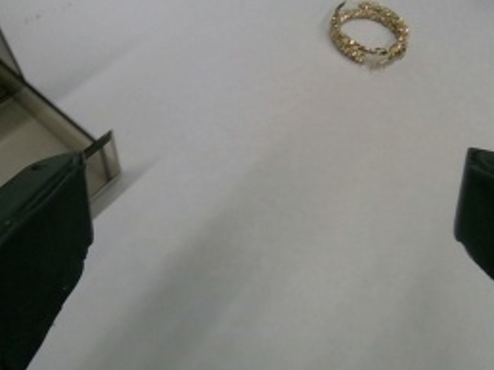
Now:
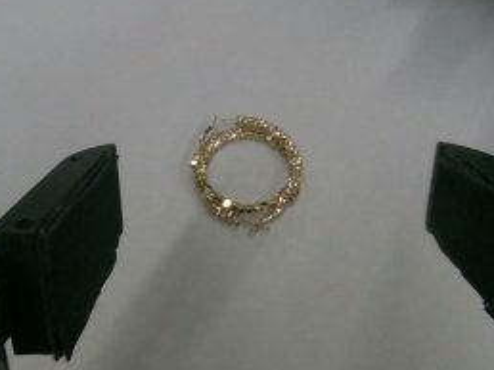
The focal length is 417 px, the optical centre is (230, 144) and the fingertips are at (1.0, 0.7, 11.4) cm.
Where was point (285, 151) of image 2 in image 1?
[395, 26]
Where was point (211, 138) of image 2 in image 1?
[342, 13]
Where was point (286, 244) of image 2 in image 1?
[397, 78]
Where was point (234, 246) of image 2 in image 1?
[359, 76]
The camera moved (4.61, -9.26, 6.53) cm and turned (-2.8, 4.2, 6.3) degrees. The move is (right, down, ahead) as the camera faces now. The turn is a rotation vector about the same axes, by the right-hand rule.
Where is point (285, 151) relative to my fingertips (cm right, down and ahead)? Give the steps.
In image 1: (395, 26)
Lens distortion: small
Corrected for the turn = (395, 26) rotated by (2.8, -4.2, -6.3) degrees = (348, -9)
Shift in y = -9 - 151 = -160 px
Pixels from centre = -9 - 144 = -153 px
Depth = (focal length * move down - pixels from centre * move ahead) / shift = (417 * (-9.26) - (-153) * 6.53) / (-160) = (-3861.42 - (-999.09)) / (-160) = -2862.33 / (-160) = 17.9 cm
Right of the camera = (x - centre x) * depth / focal length = (285 - 230) * 17.9 / 417 = 2.4 cm
Down from the camera = (y - centre y) * depth / focal length = (151 - 144) * 17.9 / 417 = 0.3 cm
Offset = (right, down, depth) - fingertips = (2.4, 0.3, 17.9) - (1.0, 0.7, 11.4) = (1.4, -0.4, 6.5) cm
Would the fingertips close on that exact spot? no
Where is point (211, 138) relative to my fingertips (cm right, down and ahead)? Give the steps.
In image 1: (342, 13)
Lens distortion: small
Corrected for the turn = (342, 13) rotated by (2.8, -4.2, -6.3) degrees = (295, -17)
Shift in y = -17 - 138 = -155 px
Pixels from centre = -17 - 144 = -161 px
Depth = (focal length * move down - pixels from centre * move ahead) / shift = (417 * (-9.26) - (-161) * 6.53) / (-155) = (-3861.42 - (-1051.33)) / (-155) = -2810.09 / (-155) = 18.1 cm
Right of the camera = (x - centre x) * depth / focal length = (211 - 230) * 18.1 / 417 = -0.8 cm
Down from the camera = (y - centre y) * depth / focal length = (138 - 144) * 18.1 / 417 = -0.3 cm
Offset = (right, down, depth) - fingertips = (-0.8, -0.3, 18.1) - (1.0, 0.7, 11.4) = (-1.8, -1.0, 6.7) cm
Would the fingertips close on that exact spot? no
